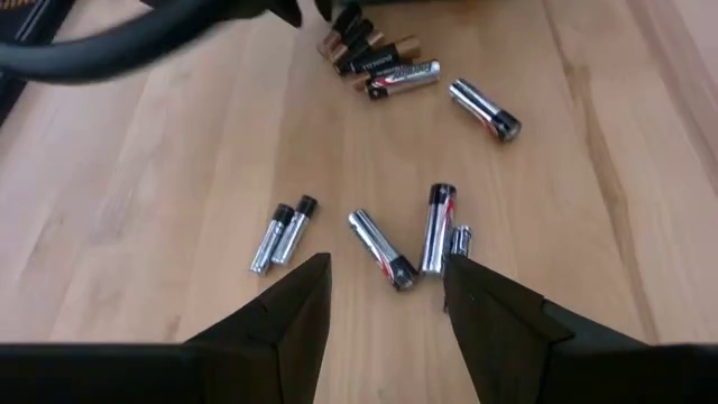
[request] Is the silvery battery at column 442, row 194 rightward of where the gripper currently is?
[reply] Yes
[request] Hey, is the hand aimed at the silver-and-black battery at column 395, row 265 to within about 20 millimetres?
[reply] No
[request] Let me know the depth of the silvery battery at column 442, row 194. Measure in mm.
[reply] 192
